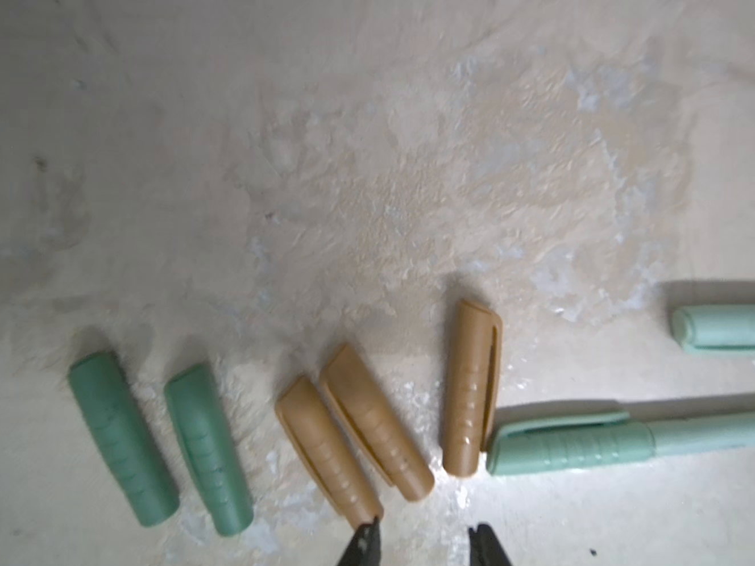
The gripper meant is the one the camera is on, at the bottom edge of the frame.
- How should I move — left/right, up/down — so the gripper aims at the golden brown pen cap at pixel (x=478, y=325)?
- 18 mm to the right / 35 mm up
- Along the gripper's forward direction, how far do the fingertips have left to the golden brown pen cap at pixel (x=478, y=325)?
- approximately 47 mm
